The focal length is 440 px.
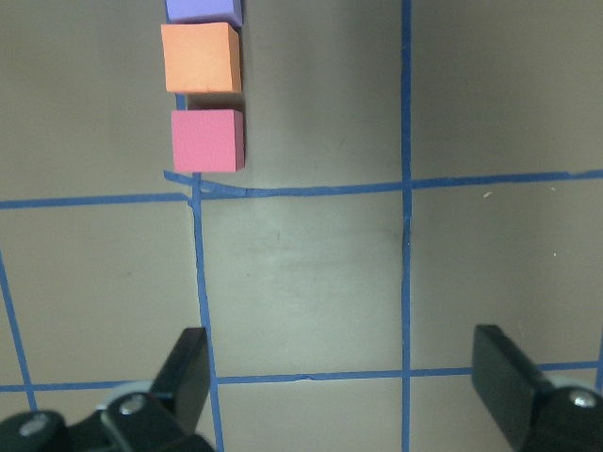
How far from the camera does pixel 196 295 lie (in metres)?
0.522

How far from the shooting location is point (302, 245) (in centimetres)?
50.5

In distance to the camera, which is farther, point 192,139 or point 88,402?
point 88,402

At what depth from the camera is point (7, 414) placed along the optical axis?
0.565m

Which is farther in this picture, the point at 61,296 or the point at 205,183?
the point at 61,296

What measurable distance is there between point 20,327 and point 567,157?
665mm

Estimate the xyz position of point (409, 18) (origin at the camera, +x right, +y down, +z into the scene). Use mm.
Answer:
(101, -207, 442)

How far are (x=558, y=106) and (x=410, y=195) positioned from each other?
0.584 feet

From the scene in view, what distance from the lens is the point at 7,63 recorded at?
0.457m

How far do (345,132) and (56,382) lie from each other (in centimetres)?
47.3

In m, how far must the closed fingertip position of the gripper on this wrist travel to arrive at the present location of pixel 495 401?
0.055

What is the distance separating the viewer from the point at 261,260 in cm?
51.0

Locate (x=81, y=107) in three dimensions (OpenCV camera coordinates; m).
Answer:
(-0.242, -0.124, 0.467)

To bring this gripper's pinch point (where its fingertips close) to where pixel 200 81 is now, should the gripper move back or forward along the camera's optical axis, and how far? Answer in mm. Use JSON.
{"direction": "forward", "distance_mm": 247}

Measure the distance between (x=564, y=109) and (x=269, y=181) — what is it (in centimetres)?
32.2

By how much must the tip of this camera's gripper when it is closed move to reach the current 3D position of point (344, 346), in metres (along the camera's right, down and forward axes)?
(0.031, 0.109, 0.378)

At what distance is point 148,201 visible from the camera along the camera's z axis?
49.3cm

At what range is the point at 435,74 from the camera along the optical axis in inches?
17.95

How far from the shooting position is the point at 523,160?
0.478 metres

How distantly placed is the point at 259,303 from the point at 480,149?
30.4cm

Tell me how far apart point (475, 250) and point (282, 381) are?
283mm

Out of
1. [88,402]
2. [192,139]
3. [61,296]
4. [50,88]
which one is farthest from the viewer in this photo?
[88,402]

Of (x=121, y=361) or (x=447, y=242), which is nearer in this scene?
(x=447, y=242)

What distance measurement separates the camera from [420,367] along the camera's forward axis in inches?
21.43

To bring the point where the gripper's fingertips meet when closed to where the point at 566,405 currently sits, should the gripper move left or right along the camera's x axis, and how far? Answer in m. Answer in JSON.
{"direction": "right", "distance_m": 0.044}

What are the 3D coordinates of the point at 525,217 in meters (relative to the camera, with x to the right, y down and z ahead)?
(0.242, -0.007, 0.494)

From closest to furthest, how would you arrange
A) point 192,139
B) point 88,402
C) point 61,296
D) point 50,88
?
point 192,139
point 50,88
point 61,296
point 88,402
